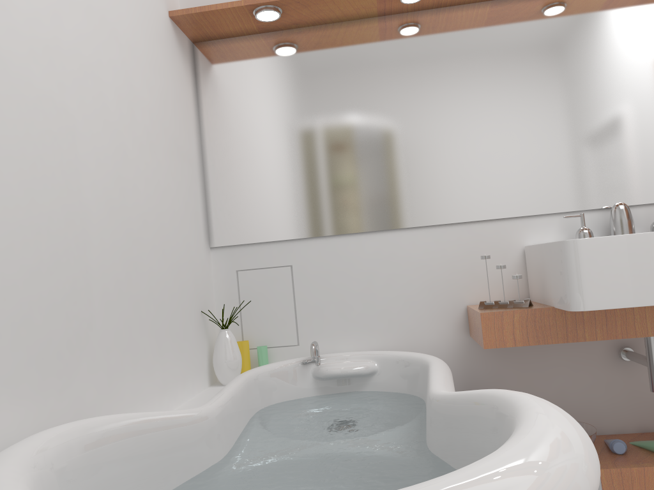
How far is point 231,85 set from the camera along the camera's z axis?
241cm

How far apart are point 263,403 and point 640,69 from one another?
193 centimetres

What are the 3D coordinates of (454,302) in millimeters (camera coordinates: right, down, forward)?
(512, 230, 2276)

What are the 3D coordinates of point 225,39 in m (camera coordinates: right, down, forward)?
(-0.44, -0.88, 2.42)

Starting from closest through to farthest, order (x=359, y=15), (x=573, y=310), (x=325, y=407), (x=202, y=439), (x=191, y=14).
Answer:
(x=202, y=439) < (x=573, y=310) < (x=325, y=407) < (x=191, y=14) < (x=359, y=15)

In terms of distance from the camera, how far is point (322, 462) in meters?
1.37

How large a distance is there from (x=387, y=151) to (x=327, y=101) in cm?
33

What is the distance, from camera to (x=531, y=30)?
7.45 ft

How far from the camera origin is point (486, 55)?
2287 mm

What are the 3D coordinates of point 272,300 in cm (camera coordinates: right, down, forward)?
(-23, 23, 236)

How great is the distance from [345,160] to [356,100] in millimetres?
253

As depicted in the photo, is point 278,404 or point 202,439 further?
point 278,404

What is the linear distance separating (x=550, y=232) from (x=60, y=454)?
1884mm

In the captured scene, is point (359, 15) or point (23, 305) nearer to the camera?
point (23, 305)

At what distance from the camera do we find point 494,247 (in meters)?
2.26

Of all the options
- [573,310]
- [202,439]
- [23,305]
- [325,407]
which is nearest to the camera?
[23,305]

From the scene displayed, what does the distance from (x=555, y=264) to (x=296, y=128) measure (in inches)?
45.6

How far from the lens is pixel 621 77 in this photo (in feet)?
7.29

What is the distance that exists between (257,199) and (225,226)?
0.58ft

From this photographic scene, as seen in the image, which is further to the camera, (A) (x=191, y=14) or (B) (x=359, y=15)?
(B) (x=359, y=15)

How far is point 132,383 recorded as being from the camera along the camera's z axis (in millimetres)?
1599

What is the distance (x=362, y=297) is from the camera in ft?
7.61

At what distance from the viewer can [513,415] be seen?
36.3 inches
